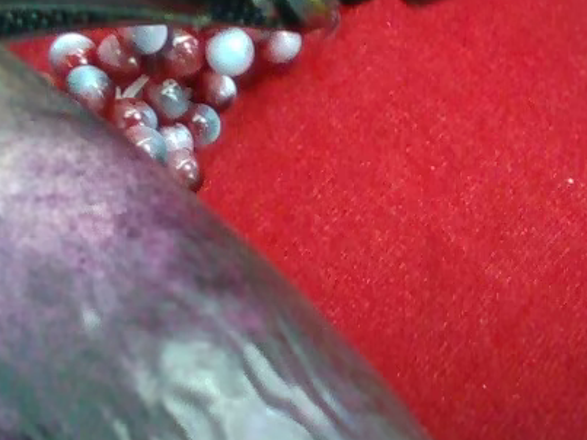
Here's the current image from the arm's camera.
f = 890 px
Q: Do you think point (350, 50) or point (67, 335) is closer to the camera?
A: point (67, 335)
Q: Which lies at the greater depth: point (415, 82) or point (190, 45)?
A: point (415, 82)
Q: What is the distance between the camera and point (428, 261), in cm?
A: 36.8
Q: Depth to point (463, 321), please. [cm]
A: 35.9
Q: Would point (203, 45) be more than 55 cm from the camera in this shot? (yes/no)
A: no
Q: How far would I have to move to get from point (428, 261) to point (190, 45) in a straight line, in cm?
A: 12.9
Q: How far does point (350, 50) sit from point (415, 82), in cm?
A: 3.3
